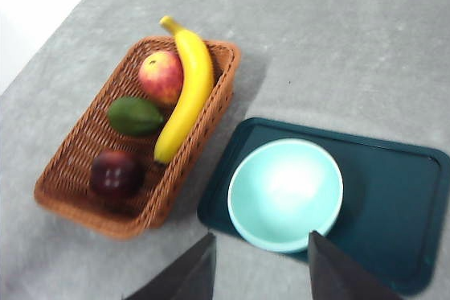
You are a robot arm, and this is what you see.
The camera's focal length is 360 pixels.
- To drag the wicker basket @ (62,190) toward the middle of the image, which side of it do you hold, left or right?
= right
- Was the camera aimed too far right to have the wicker basket @ (62,190) centred?
= yes
- Suppose the lens faces north horizontally: is the green fruit @ (133,116) more to the east or west of the image centre?
= west
- Would panning the wrist camera slightly right bring the green fruit @ (133,116) nearer the image centre?
= no
